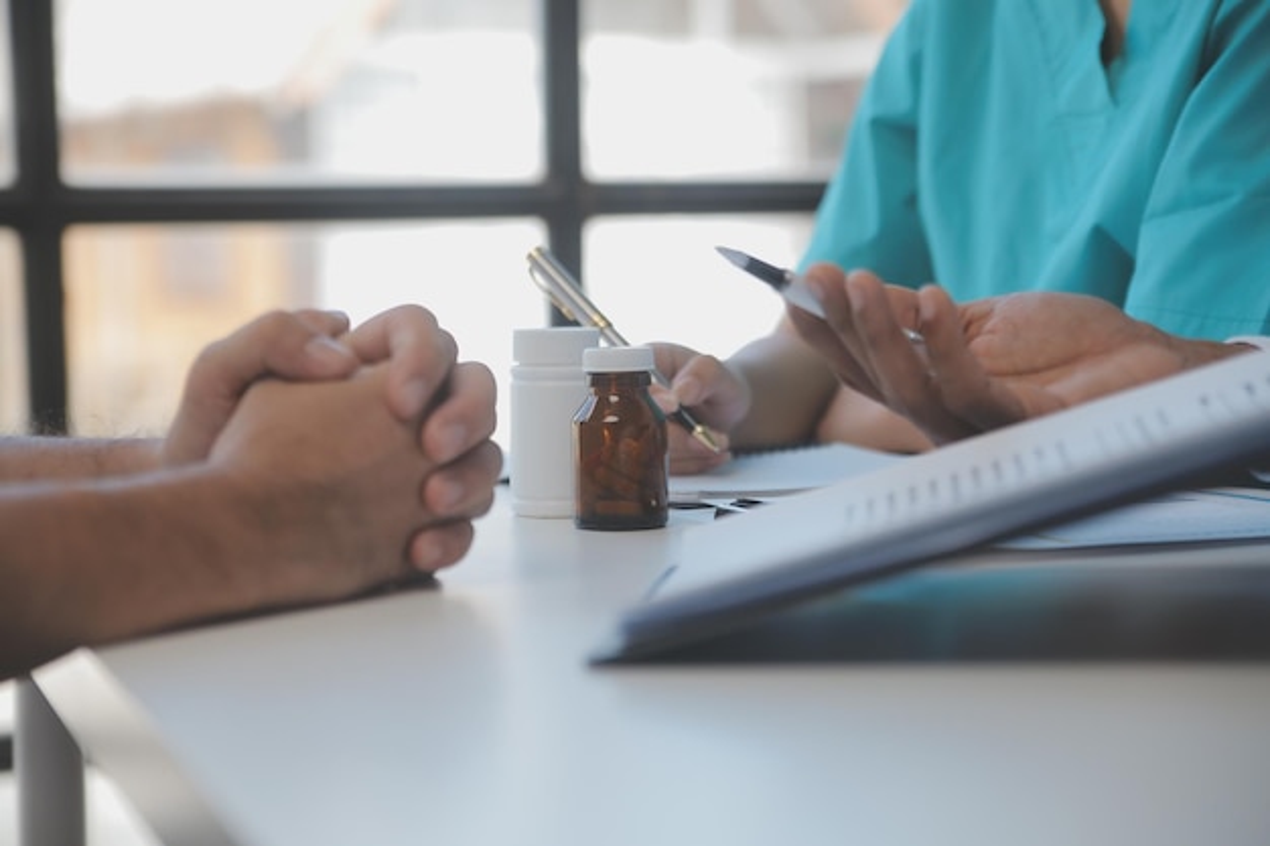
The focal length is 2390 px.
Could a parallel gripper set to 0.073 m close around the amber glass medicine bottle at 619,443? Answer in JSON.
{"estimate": true}
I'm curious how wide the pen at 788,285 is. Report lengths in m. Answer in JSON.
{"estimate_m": 0.012}
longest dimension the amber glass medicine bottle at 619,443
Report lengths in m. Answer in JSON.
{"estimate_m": 0.084}
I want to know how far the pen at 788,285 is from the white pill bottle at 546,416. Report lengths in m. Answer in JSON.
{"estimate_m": 0.170}
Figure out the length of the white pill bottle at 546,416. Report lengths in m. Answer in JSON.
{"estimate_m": 0.093}
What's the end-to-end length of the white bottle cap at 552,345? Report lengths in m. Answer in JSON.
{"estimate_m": 0.043}
